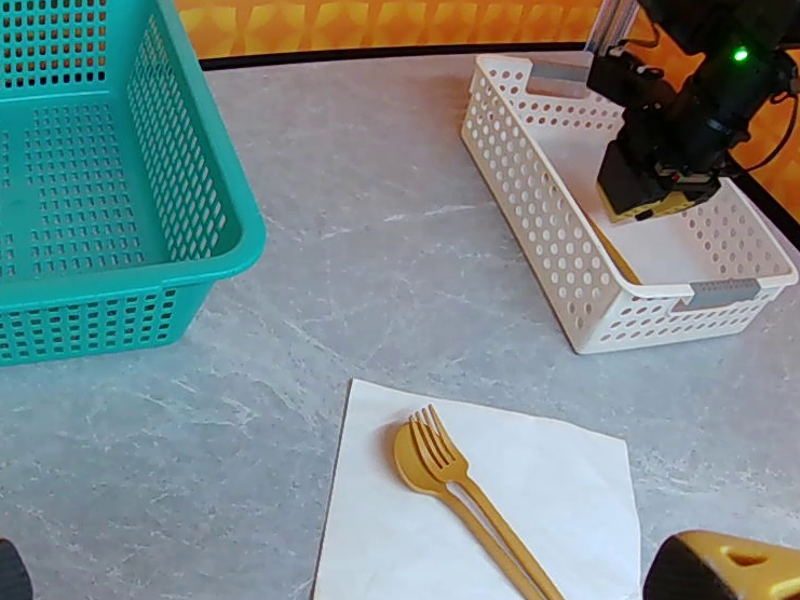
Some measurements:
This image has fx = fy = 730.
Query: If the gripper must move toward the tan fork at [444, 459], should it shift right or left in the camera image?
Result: Right
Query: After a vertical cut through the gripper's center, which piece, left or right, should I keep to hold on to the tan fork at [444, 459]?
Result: Right
